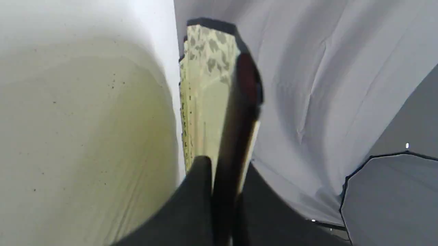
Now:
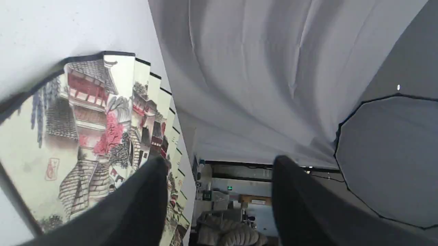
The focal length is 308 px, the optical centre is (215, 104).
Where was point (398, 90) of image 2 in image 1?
[407, 148]
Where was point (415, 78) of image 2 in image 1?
[425, 137]
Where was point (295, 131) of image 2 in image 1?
[300, 179]
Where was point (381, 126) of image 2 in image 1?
[389, 183]
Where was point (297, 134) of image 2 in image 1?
[302, 183]
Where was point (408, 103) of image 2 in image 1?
[417, 162]
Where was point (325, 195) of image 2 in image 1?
on the gripper
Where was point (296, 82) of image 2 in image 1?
[305, 128]
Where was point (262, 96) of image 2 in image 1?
[270, 140]
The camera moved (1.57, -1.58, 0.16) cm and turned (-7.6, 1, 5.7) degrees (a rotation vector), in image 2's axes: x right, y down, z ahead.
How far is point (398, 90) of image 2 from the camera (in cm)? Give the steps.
Same point in image 1: (407, 148)
Lens distortion: small
Corrected for the turn = (407, 148) rotated by (7.6, -1, -5.7) degrees = (400, 88)
Shift in x = 400 - 398 = 2 px, too small to triangulate
Depth by eye ≈ 211.2 cm
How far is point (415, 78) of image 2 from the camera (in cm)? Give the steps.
Same point in image 1: (425, 137)
Lens distortion: small
Corrected for the turn = (425, 137) rotated by (7.6, -1, -5.7) degrees = (417, 75)
Shift in y = 75 - 78 = -3 px, too small to triangulate
Depth by eye ≈ 200.3 cm
